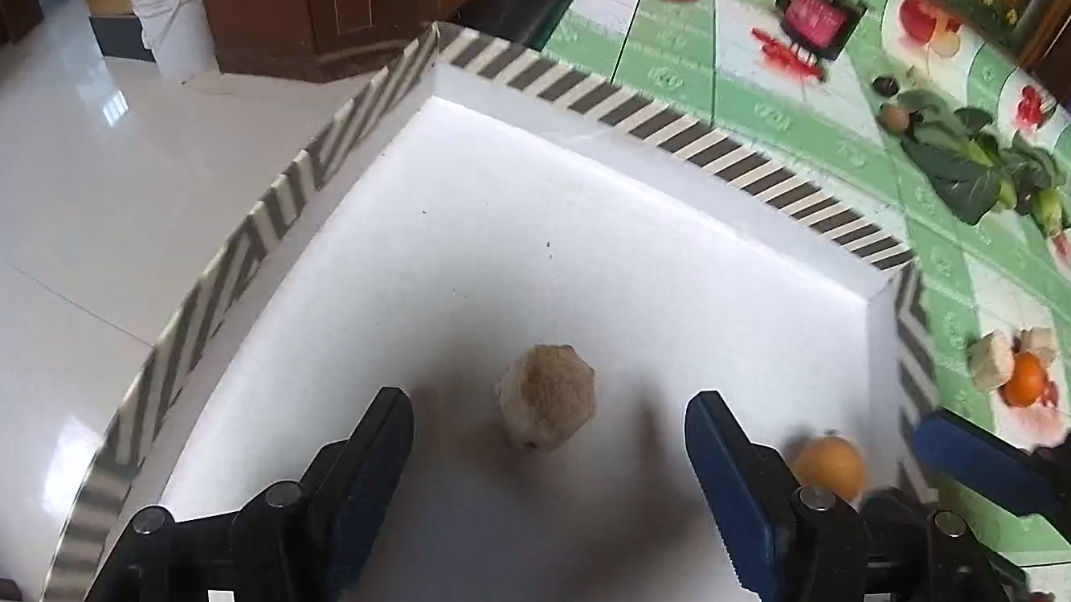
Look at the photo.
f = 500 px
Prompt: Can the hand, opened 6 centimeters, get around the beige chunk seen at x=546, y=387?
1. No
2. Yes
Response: 2

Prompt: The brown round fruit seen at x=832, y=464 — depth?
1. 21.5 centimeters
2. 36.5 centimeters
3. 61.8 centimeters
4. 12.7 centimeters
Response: 4

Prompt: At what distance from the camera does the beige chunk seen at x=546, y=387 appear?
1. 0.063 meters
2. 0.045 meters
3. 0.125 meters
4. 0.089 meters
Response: 3

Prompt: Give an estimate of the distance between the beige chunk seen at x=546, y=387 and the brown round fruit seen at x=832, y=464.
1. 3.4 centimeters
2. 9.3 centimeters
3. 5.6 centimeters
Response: 2

